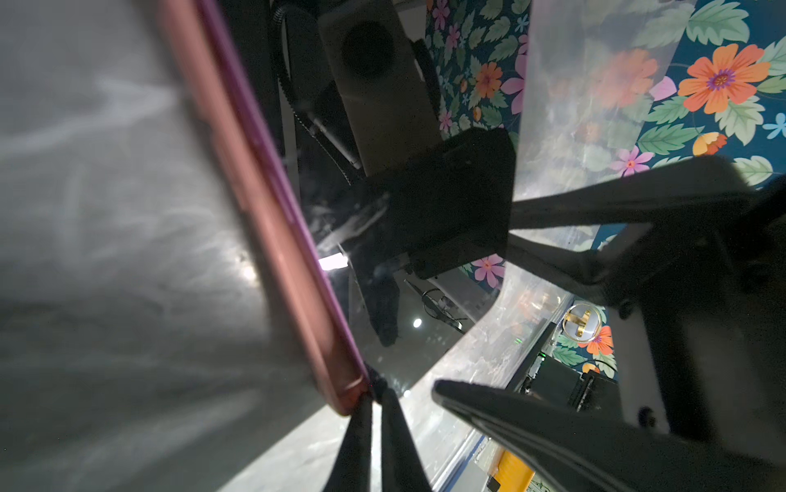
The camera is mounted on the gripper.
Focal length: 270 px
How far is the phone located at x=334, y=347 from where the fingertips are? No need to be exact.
3cm
